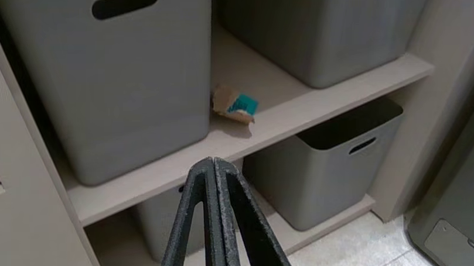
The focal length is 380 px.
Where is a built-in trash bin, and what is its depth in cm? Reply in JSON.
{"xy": [311, 173], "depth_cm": 82.3}
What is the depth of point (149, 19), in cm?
45.2
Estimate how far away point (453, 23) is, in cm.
67.6
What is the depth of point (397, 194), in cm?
95.8
